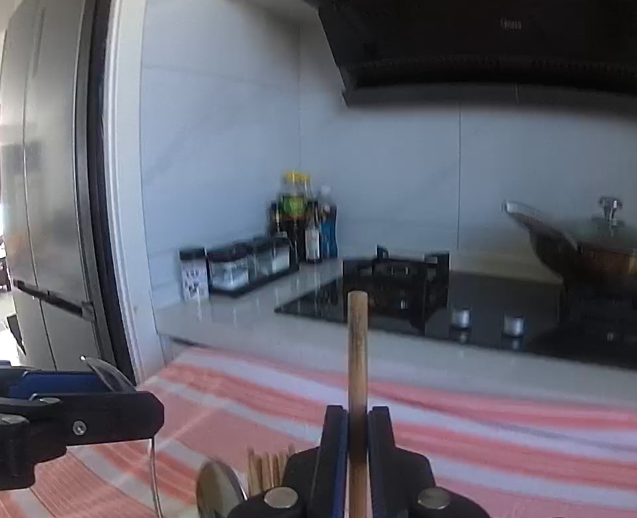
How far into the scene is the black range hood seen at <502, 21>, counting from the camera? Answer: Roughly 0.718 metres
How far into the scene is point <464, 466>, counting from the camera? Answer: Roughly 0.389 metres
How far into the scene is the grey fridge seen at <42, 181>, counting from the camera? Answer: Roughly 0.916 metres
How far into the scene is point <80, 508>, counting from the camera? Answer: Roughly 0.330 metres
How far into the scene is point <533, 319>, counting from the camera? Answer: Roughly 0.657 metres
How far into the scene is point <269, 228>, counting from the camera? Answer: Roughly 1.132 metres
